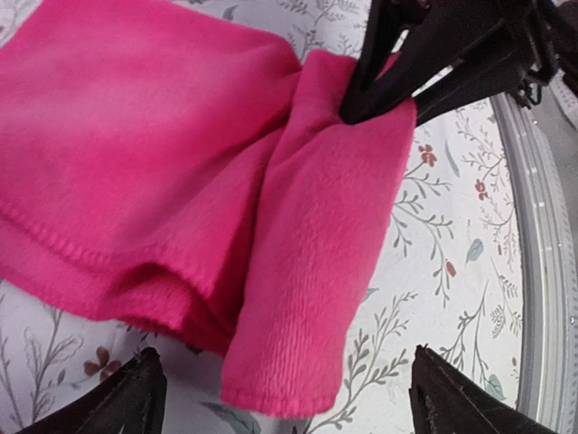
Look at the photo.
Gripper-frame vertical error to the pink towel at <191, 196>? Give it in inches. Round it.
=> up by 2in
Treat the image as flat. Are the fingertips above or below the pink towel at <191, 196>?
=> below
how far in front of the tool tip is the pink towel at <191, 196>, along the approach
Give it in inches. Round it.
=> approximately 1in
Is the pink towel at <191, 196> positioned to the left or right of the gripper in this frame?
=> left
